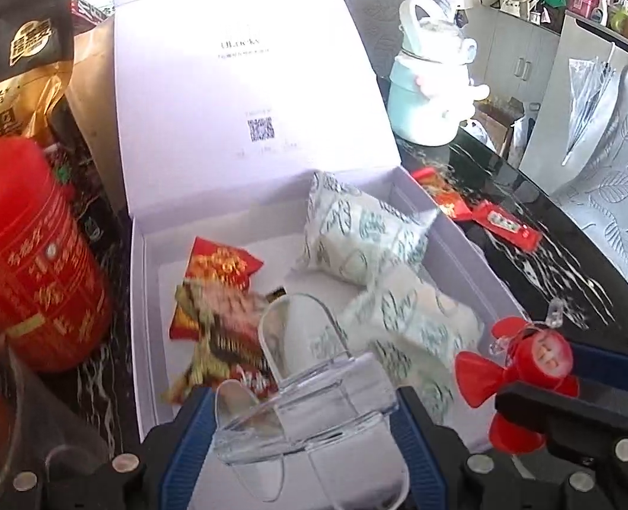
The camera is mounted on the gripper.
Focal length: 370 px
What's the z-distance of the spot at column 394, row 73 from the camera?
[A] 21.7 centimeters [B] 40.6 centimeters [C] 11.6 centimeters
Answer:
[B]
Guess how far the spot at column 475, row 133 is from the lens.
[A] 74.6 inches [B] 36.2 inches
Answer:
[A]
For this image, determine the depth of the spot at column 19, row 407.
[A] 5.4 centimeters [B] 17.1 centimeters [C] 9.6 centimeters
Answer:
[C]
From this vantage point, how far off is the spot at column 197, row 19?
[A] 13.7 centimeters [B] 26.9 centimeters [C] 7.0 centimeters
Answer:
[B]
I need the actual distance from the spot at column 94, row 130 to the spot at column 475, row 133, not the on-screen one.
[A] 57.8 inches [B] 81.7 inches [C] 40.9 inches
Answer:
[B]
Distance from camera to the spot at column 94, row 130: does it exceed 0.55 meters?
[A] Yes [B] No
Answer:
[B]
